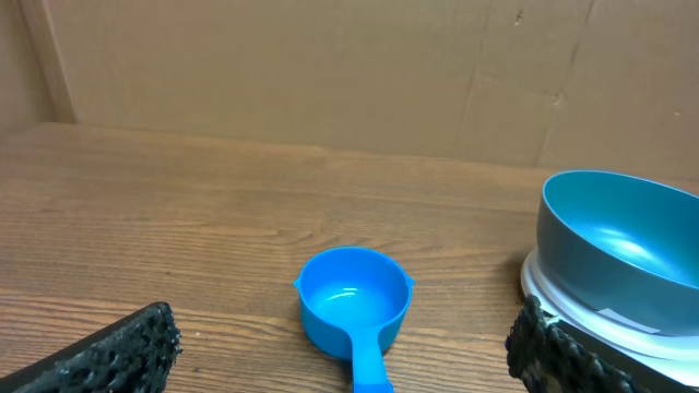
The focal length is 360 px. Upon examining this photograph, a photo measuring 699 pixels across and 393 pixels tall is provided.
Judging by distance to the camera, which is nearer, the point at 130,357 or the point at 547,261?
the point at 130,357

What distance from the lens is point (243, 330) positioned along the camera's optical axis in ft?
0.93

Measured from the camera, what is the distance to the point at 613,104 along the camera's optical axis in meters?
0.56

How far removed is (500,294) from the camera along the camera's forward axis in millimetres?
341

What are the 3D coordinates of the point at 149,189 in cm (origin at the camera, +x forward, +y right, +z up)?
(45.1, -25.8, 1.0)

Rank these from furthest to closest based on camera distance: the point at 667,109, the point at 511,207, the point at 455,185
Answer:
the point at 667,109 → the point at 455,185 → the point at 511,207

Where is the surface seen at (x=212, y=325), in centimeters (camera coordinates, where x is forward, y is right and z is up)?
(28.5, -11.1, -10.3)

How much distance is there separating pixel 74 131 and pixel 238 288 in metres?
0.49

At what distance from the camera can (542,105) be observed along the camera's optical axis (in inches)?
22.38

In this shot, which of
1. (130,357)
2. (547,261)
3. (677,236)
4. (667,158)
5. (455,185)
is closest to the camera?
(130,357)

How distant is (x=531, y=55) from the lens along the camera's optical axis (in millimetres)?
532

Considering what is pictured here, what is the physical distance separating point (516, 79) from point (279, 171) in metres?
0.39

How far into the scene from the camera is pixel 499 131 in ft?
1.94

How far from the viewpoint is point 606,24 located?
1.667 feet

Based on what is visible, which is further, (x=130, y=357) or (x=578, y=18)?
(x=578, y=18)

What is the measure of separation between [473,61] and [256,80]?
33.7cm

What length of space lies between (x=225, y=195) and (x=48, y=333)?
0.23 metres

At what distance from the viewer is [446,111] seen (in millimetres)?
578

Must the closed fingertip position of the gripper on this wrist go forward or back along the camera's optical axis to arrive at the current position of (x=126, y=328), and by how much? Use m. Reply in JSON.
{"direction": "back", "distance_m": 0.019}

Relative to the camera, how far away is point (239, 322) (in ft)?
0.95

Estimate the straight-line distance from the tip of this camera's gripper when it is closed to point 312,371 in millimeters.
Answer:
189

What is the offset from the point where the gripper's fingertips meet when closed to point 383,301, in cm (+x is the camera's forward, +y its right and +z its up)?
(20.5, 2.9, -5.5)

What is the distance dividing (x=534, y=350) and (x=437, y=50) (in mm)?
520

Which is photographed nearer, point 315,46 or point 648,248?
point 648,248

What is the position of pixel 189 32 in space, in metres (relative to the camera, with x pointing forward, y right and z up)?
(0.523, -0.239, 0.246)

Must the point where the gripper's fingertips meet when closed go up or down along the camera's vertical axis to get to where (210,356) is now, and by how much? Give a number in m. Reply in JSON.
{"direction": "down", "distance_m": 0.084}

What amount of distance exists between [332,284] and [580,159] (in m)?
0.54
